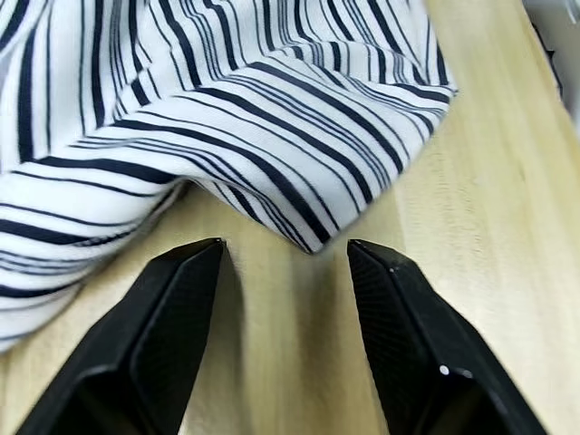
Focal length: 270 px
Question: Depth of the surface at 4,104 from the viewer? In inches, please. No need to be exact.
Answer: Approx. 3 in

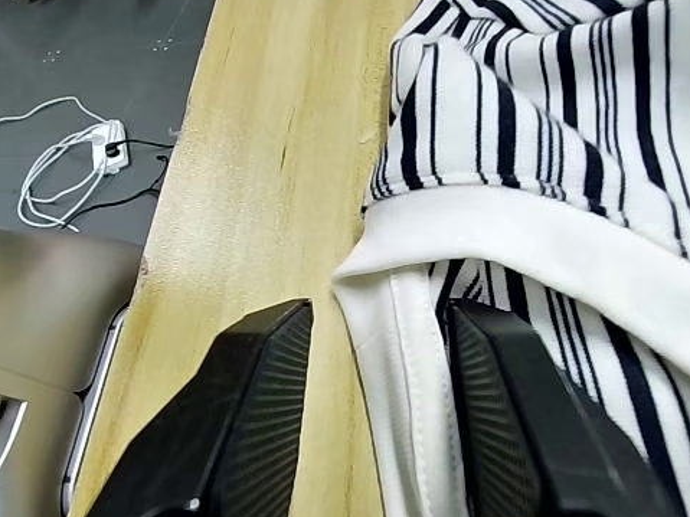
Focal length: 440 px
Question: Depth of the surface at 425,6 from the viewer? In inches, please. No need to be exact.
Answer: Approx. 6 in

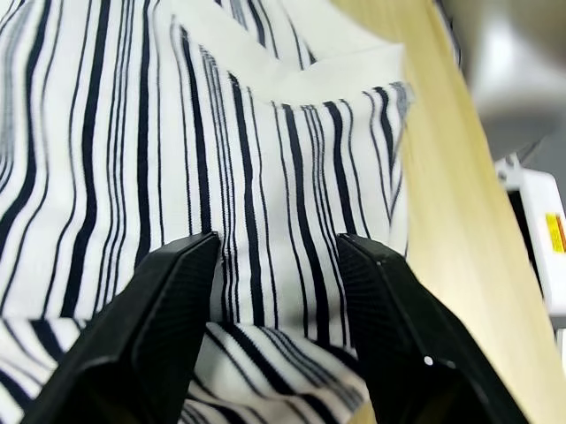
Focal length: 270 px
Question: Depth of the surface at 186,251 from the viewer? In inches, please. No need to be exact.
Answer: Approx. 3 in

